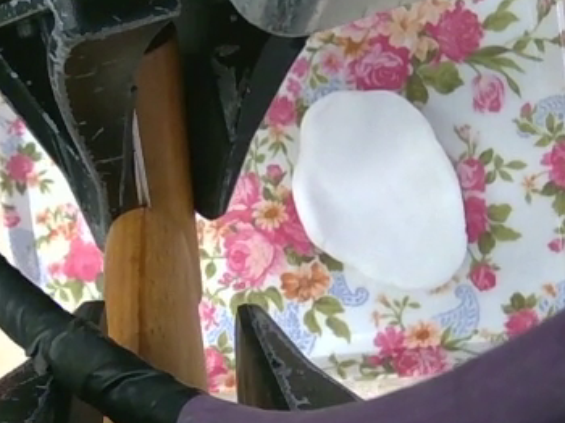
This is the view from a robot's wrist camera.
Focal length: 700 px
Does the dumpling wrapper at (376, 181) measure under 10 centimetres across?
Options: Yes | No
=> Yes
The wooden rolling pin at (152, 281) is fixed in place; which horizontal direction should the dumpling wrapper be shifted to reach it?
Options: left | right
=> left
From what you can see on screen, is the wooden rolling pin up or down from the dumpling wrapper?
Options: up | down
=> down
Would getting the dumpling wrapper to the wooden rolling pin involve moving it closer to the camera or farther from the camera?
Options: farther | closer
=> closer
